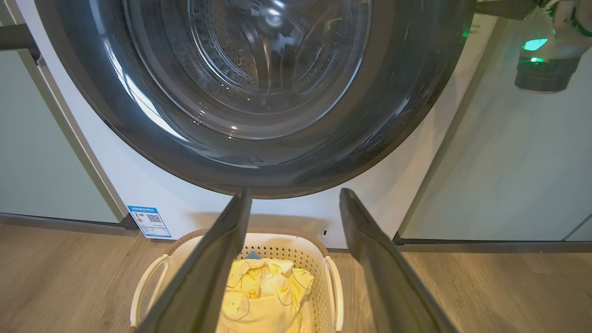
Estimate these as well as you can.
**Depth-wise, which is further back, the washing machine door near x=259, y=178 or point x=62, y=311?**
point x=62, y=311

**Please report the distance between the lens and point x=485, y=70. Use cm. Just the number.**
28.2

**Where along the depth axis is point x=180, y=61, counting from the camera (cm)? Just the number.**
30.8

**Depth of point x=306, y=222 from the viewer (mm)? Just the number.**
487

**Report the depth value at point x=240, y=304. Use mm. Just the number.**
369

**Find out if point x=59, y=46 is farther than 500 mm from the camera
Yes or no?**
No

